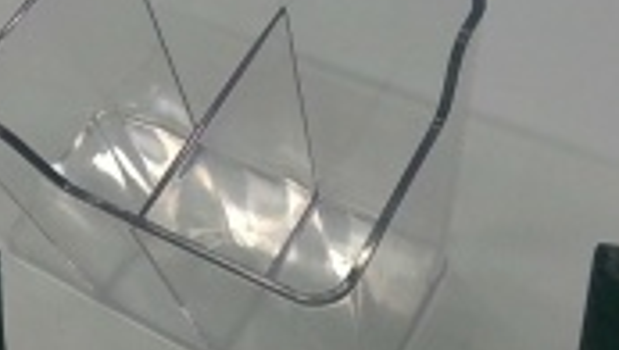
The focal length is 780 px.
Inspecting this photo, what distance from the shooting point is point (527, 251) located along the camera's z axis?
0.725 feet

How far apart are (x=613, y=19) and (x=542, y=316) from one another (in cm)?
10.4

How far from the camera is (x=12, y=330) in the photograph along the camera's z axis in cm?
22.2

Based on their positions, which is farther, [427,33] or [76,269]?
[76,269]

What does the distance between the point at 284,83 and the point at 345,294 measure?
69 millimetres

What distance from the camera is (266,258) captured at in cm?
22.6

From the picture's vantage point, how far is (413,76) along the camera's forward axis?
0.167m

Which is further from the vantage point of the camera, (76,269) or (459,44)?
(76,269)

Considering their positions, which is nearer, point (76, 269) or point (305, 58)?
point (305, 58)

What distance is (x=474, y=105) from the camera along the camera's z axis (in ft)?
0.815

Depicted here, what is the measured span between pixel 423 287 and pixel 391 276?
49mm

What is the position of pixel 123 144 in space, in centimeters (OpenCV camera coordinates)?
(-6.2, -1.0, 25.3)

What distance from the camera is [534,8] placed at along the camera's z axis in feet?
0.870

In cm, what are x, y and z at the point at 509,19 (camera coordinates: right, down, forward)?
(6.3, -4.9, 26.4)

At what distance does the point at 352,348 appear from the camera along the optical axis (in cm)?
15.3

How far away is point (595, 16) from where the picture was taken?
0.857ft

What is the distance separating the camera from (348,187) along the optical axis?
0.757ft

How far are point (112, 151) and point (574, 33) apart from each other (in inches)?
5.94

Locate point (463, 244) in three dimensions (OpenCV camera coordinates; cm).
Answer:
(4.2, 2.0, 22.4)

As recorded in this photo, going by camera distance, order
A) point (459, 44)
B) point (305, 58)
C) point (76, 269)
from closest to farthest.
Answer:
1. point (459, 44)
2. point (305, 58)
3. point (76, 269)

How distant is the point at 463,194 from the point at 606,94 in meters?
0.054

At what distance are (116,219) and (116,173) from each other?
0.113m

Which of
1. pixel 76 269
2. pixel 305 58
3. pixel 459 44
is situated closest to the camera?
pixel 459 44
